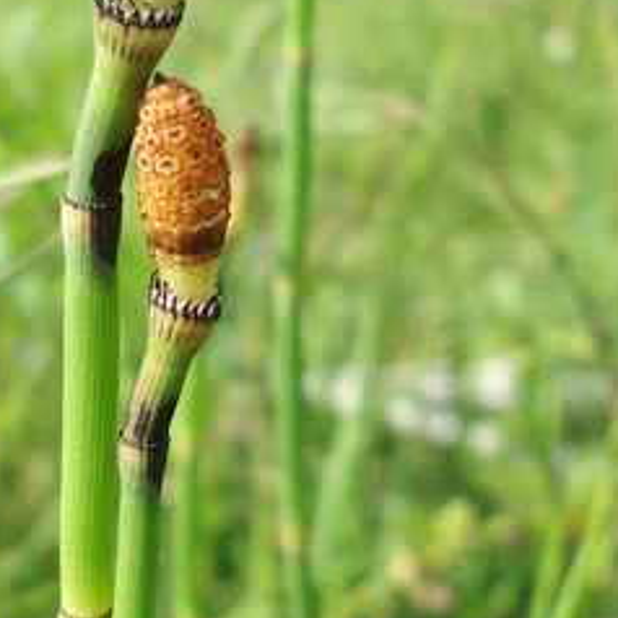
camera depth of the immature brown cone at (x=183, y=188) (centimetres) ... 22.4
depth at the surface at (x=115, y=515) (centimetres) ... 25.3
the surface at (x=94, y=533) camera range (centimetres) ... 24.9
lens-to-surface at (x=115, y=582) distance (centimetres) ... 25.3
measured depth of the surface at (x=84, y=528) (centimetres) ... 24.8
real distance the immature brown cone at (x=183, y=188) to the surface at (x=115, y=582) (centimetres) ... 5.3
